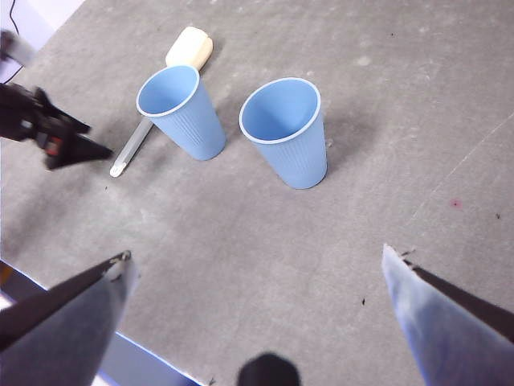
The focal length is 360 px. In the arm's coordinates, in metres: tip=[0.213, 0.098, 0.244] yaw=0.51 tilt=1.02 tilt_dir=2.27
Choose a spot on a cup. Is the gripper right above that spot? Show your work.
Cup: pixel (281, 120)
Spot straight below the gripper: (336, 372)
Gap right in the image ≈ -0.025 m
Gap up in the image ≈ 0.246 m
Image right, in the arm's axes = (cos(yaw), sin(yaw)) = (cos(0.51), sin(0.51)) = (0.873, 0.488)
Image up, in the arm's axes = (-sin(yaw), cos(yaw)) = (-0.488, 0.873)
Move = gap right × image right + gap up × image up = -0.025 × (0.873, 0.488) + 0.246 × (-0.488, 0.873) = (-0.142, 0.203) m
Goal = tip + move = (0.213, 0.098) + (-0.142, 0.203) = (0.071, 0.301) m
Length of the move = √((-0.142)² + 0.203²) = 0.248 m
Lined up (within 0.02 m)? 0.248 ≥ 0.02, so no
